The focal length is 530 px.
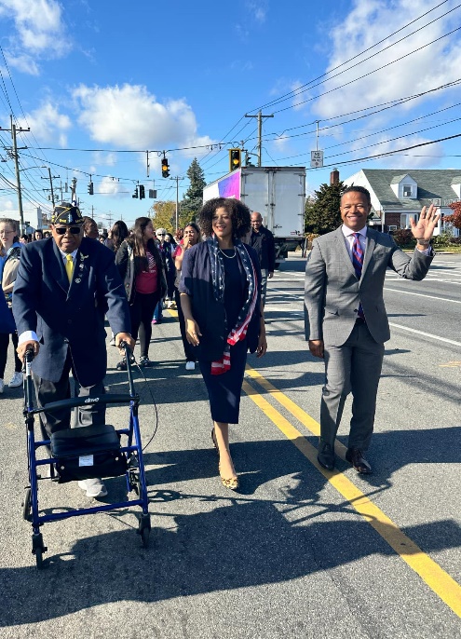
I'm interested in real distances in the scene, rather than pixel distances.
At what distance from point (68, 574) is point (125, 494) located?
0.86 m

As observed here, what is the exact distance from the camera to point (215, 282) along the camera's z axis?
372 centimetres

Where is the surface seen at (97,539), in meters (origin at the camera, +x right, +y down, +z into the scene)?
(-0.78, 1.30, 3.09)

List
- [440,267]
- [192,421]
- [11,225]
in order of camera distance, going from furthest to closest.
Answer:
[440,267]
[11,225]
[192,421]

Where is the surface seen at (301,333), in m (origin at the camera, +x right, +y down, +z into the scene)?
(1.33, 0.25, 9.88)

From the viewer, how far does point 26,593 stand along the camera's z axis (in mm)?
2605

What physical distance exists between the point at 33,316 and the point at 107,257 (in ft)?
2.08

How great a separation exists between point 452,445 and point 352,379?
3.93ft

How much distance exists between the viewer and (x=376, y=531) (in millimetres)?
3113

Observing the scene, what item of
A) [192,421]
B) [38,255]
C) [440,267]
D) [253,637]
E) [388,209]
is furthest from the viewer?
[388,209]

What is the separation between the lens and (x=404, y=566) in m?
2.77

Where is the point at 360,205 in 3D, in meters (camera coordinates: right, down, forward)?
(0.92, -0.80, 3.70)

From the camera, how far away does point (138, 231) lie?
6.97 metres

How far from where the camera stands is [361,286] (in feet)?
12.3

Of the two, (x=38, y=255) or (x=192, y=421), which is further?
(x=192, y=421)

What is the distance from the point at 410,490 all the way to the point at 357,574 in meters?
1.10

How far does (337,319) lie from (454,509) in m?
1.46

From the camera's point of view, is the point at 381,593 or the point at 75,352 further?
the point at 75,352

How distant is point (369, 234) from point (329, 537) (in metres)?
2.08

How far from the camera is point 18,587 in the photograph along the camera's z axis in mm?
2656

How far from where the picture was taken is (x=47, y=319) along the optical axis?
11.3 ft

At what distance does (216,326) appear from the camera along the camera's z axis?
12.3ft

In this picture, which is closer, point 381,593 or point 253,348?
point 381,593
